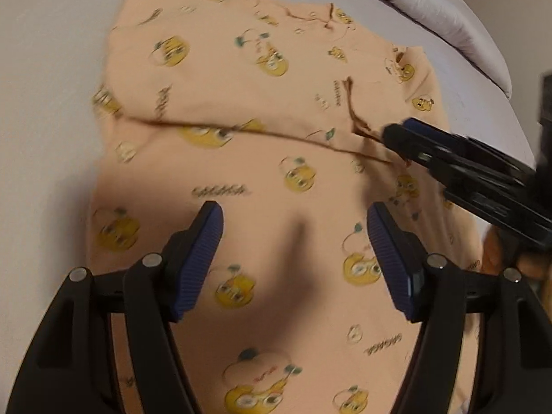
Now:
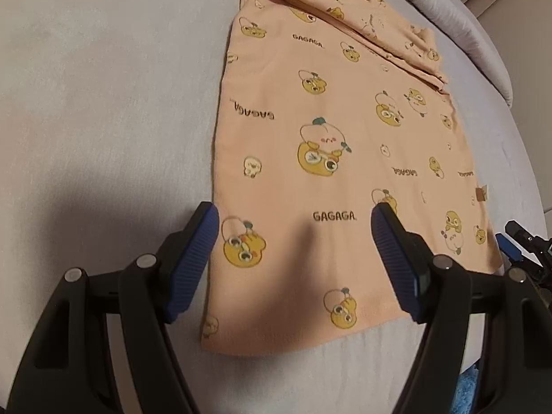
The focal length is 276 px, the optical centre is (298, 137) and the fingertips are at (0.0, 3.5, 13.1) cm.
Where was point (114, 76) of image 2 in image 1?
out of view
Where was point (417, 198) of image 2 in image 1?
[397, 363]
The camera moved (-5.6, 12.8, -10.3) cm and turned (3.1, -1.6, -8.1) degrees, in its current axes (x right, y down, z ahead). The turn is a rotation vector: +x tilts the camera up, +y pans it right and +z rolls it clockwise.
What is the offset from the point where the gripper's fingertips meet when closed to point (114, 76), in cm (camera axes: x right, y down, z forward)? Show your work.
In image 1: out of view, so can't triangulate
Depth ≈ 13.7 cm
Right of the camera ≈ -11.2 cm
Down from the camera ≈ -3.7 cm
From the fingertips = (right, down, depth) − fingertips = (-11.2, -3.7, 13.7) − (0.0, 3.5, 13.1) = (-11.2, -7.2, 0.6) cm
Would closing now pinch that exact spot? no
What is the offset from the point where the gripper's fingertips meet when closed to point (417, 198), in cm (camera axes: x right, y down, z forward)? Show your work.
In image 1: (397, 363)
Lens distortion: too large to triangulate
Depth ≈ 23.2 cm
Right of the camera ≈ 10.9 cm
Down from the camera ≈ 5.7 cm
From the fingertips = (right, down, depth) − fingertips = (10.9, 5.7, 23.2) − (0.0, 3.5, 13.1) = (10.9, 2.2, 10.1) cm
Would closing now pinch that exact spot? no
